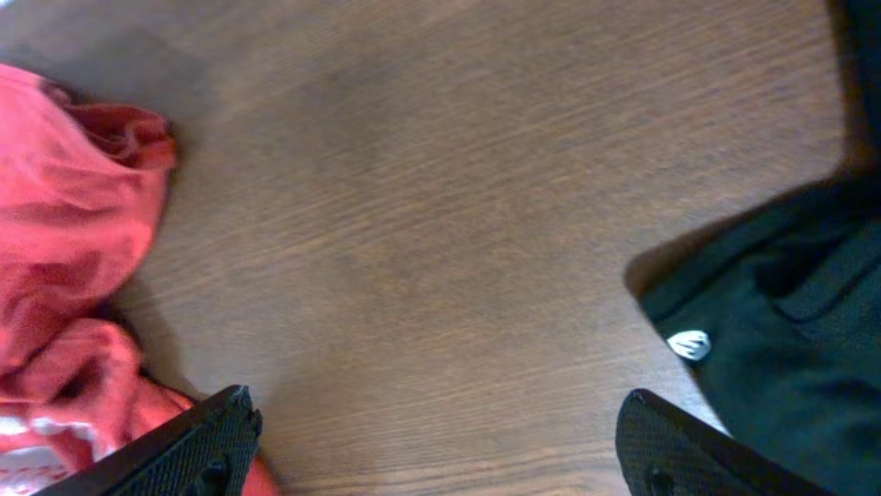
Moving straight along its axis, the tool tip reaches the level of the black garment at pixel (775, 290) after 11.1 centimetres.
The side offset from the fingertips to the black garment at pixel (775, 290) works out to 15.9 centimetres to the right.
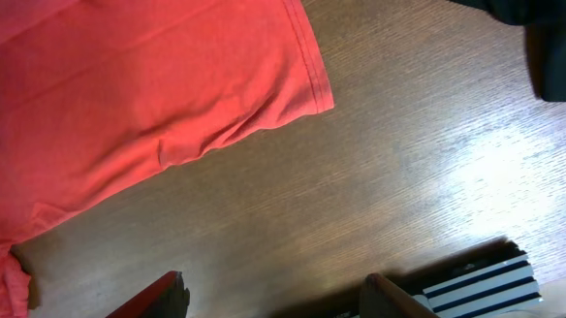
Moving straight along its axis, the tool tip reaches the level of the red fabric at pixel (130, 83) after 23.8 centimetres.
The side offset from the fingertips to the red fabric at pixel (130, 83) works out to 13.9 centimetres to the left.
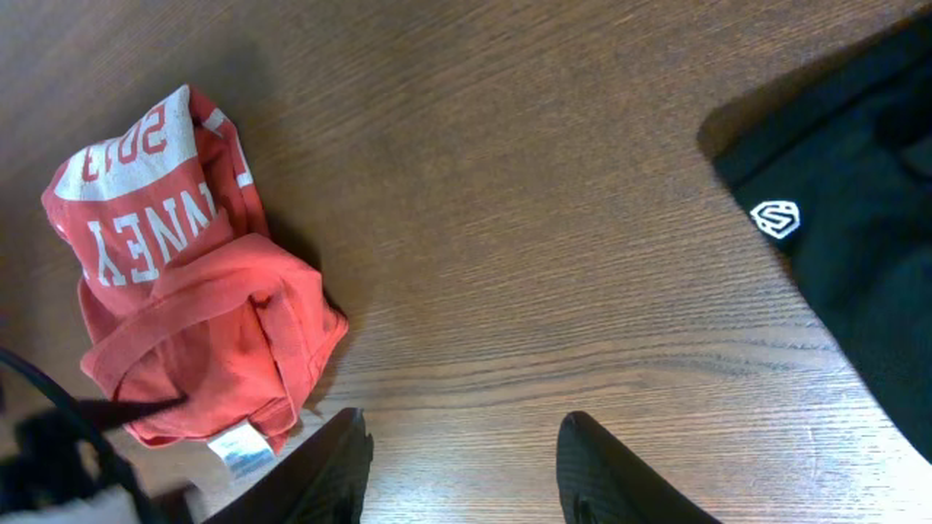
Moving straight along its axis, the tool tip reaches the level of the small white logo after 10.8 centimetres.
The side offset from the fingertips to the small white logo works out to 12.5 centimetres to the right.
